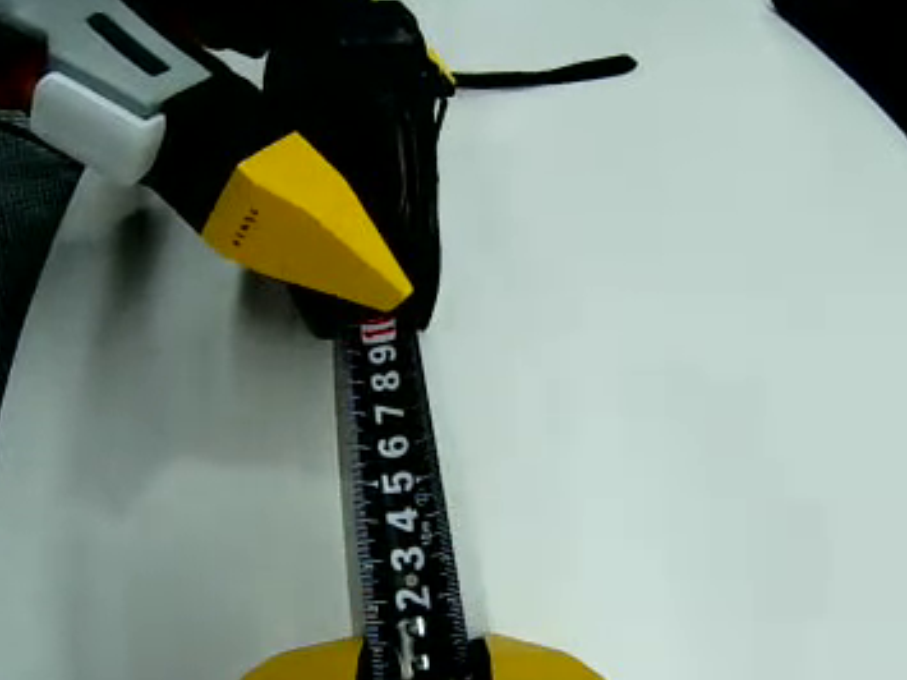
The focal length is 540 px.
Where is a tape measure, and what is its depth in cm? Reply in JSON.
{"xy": [415, 640], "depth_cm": 10.7}
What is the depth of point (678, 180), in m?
0.202
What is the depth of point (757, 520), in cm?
13.7
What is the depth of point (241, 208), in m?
0.113
